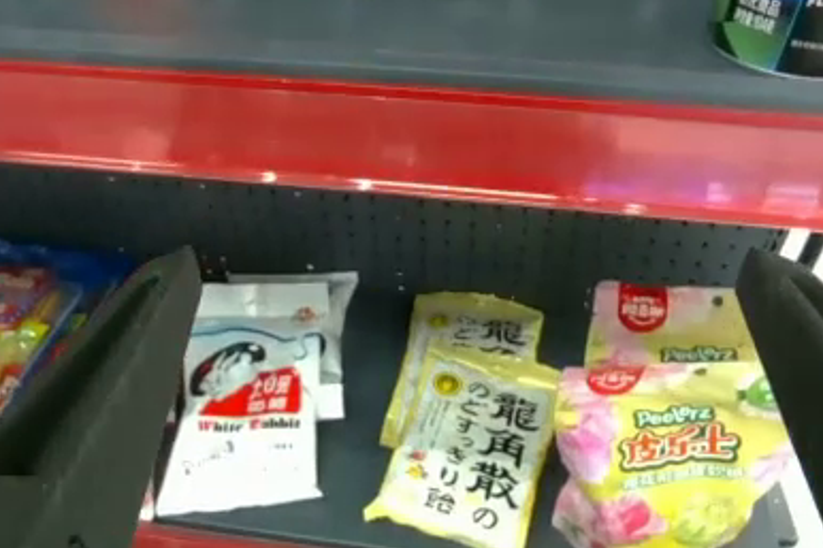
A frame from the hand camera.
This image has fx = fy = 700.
To fit around the white pack at pixel x=239, y=463, the fingers should spread 11.5 centimeters.
At full length, the white pack at pixel x=239, y=463 measures close to 21.0 centimeters.
